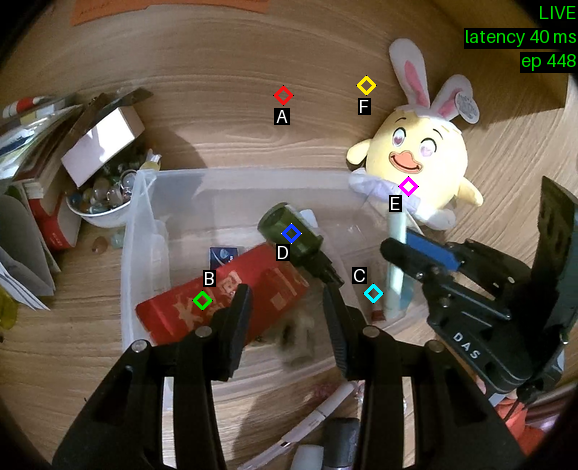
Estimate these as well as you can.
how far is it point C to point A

The distance is about 10.0 inches.

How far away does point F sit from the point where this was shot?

Around 9.8 inches.

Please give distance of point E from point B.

They're about 10.2 inches apart.

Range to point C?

The depth is 9.0 inches.

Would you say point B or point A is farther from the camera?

Point A is further away.

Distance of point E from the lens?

It's about 9.8 inches away.

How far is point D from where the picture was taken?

7.7 inches.

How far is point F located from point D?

Around 9.5 inches.

